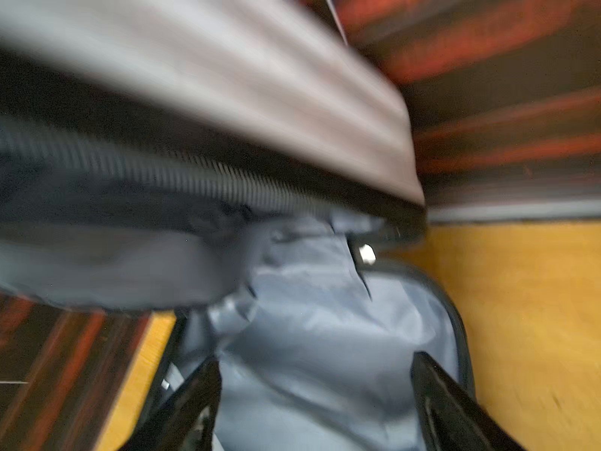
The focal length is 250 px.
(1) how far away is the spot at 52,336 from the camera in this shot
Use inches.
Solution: 22.5
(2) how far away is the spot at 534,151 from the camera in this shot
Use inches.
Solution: 10.1
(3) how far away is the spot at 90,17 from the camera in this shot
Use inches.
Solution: 3.3
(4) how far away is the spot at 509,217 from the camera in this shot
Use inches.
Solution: 12.6
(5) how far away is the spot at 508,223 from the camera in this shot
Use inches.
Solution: 12.6
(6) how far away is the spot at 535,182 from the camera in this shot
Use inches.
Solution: 11.2
